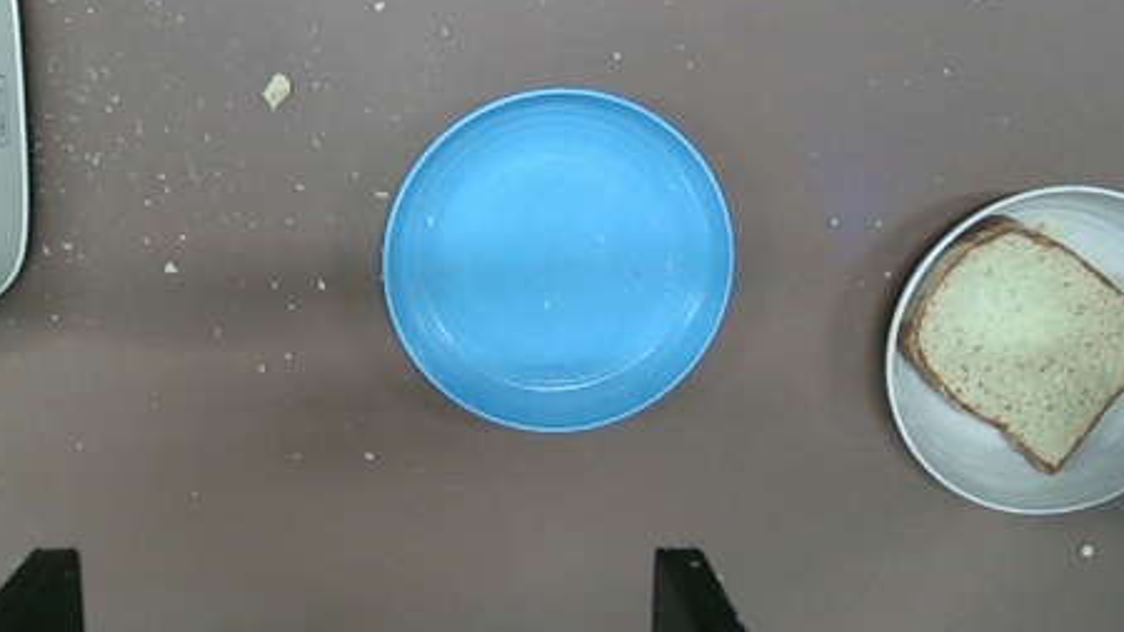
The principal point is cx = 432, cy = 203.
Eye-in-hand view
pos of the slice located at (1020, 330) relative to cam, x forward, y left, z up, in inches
[21.9, -13.4, -2.9]

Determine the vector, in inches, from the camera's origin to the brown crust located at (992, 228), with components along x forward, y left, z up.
[21.7, -12.7, -0.6]

